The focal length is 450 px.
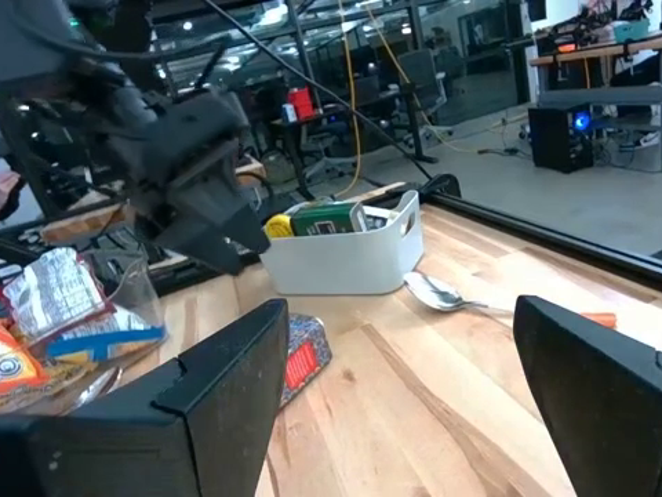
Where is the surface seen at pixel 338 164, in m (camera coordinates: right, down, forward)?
(0.093, -0.919, 4.964)

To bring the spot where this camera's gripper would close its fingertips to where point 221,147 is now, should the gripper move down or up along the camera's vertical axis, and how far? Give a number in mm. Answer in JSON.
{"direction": "up", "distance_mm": 84}

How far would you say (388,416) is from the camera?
0.342 m

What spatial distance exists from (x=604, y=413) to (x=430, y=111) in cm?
504.1

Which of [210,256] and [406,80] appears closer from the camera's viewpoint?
[210,256]

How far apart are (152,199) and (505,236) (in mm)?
421

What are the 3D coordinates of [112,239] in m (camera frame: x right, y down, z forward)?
(-0.851, -0.035, 1.829)

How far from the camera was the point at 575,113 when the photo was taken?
3.091m

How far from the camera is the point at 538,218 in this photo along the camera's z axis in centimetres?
277.0

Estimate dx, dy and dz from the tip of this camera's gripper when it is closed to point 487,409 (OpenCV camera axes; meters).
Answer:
(0.094, 0.099, 0.210)

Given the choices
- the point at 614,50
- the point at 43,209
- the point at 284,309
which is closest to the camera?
the point at 284,309

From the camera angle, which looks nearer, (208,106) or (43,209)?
(208,106)

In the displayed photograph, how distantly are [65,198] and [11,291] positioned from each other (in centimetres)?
174.8

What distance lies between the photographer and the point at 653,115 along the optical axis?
2.969 m

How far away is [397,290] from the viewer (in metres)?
0.521

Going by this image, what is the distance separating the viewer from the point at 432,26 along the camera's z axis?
462.4 cm

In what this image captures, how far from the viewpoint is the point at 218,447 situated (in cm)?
6.9

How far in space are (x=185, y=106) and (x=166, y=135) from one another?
24mm

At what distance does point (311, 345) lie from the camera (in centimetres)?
40.1

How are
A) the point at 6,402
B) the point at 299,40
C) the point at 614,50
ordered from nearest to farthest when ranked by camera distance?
the point at 6,402 → the point at 614,50 → the point at 299,40

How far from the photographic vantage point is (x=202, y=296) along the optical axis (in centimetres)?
67.3

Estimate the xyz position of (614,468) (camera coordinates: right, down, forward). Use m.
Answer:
(0.048, 0.037, 0.071)

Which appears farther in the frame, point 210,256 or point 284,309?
point 210,256

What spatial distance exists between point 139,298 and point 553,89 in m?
3.742

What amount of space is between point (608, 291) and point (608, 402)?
15.35 inches

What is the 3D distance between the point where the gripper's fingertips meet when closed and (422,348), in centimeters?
31.6

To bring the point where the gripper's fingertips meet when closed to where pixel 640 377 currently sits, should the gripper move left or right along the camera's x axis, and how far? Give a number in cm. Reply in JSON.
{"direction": "right", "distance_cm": 2.8}
